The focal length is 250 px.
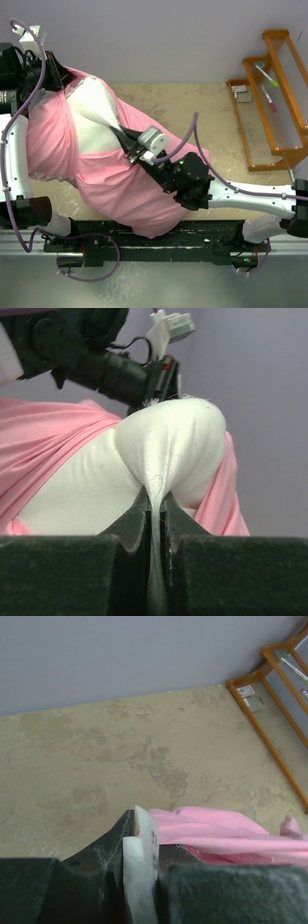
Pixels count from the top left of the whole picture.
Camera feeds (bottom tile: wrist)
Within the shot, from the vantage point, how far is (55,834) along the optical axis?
50.7cm

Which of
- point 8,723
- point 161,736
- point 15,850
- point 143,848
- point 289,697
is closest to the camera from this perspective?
point 143,848

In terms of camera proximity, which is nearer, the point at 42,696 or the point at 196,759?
the point at 42,696

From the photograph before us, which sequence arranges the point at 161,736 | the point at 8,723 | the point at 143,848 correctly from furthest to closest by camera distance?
the point at 161,736 → the point at 8,723 → the point at 143,848

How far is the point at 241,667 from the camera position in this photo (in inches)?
32.46

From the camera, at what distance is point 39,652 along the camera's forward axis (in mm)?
467

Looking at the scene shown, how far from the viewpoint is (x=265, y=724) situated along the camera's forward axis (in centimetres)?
85.4

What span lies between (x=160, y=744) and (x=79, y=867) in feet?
2.059

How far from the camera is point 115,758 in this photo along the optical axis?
0.620 metres

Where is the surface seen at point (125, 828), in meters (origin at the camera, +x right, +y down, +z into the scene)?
(-0.013, 0.025, 0.109)

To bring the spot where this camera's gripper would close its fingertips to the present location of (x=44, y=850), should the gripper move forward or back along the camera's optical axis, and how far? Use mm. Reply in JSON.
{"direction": "forward", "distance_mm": 342}

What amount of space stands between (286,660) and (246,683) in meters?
0.142

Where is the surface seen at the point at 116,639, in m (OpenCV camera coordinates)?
(-0.077, -0.269, 0.513)

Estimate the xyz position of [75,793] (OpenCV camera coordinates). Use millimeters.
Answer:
(-175, 52, 554)

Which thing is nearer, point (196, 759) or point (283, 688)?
point (196, 759)

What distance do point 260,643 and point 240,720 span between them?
0.232 meters

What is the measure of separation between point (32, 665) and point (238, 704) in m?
0.640

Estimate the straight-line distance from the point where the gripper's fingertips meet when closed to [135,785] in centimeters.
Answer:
46.2

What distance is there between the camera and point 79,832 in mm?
524

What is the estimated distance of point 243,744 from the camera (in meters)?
0.781

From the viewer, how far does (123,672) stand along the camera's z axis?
2.018 ft

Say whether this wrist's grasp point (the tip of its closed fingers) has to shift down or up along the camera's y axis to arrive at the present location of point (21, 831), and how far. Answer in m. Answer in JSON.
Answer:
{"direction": "down", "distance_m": 0.096}

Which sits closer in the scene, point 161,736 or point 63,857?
point 63,857

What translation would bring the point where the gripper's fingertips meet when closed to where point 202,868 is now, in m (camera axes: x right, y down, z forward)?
(0.014, -0.013, -0.116)

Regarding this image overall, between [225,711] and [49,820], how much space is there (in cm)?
62.1

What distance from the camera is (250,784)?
72.5 centimetres

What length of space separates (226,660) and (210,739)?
24.3cm
